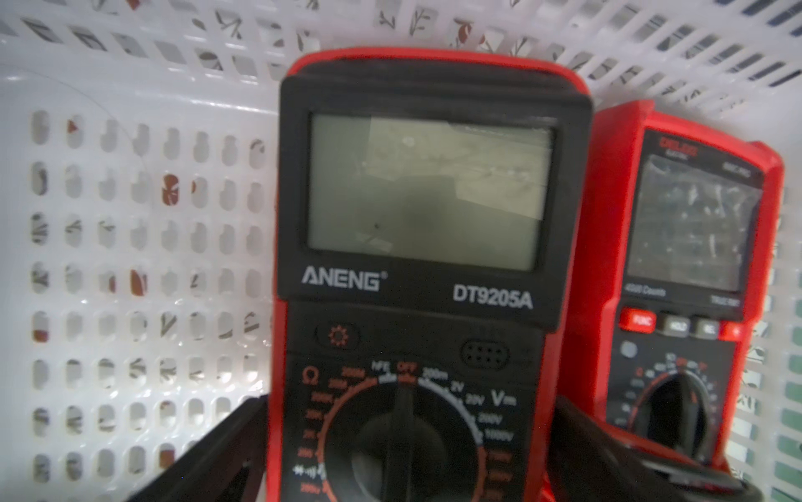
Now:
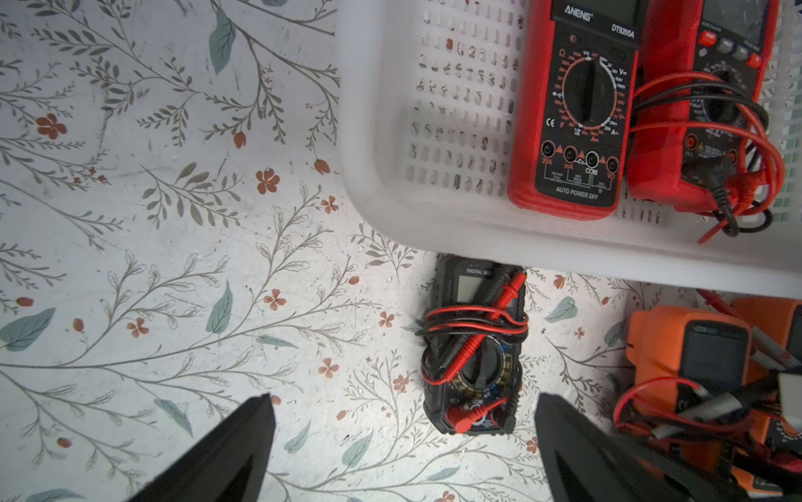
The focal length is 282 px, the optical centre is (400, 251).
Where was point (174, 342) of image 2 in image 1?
out of view
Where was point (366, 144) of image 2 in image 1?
out of view
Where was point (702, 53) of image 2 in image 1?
[628, 351]
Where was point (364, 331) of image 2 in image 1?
out of view
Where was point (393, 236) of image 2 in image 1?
out of view
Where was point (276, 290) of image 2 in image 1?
out of view
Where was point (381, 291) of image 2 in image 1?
out of view
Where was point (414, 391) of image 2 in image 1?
out of view
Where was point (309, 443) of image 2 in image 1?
out of view
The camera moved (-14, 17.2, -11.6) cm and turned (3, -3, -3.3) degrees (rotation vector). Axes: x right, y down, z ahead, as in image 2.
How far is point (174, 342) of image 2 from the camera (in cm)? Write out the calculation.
Same point in image 1: out of view, so can't triangulate
Depth by eye ≈ 19.2 cm
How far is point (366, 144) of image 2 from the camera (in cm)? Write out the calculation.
Same point in image 1: out of view, so can't triangulate
Depth by eye ≈ 11.1 cm
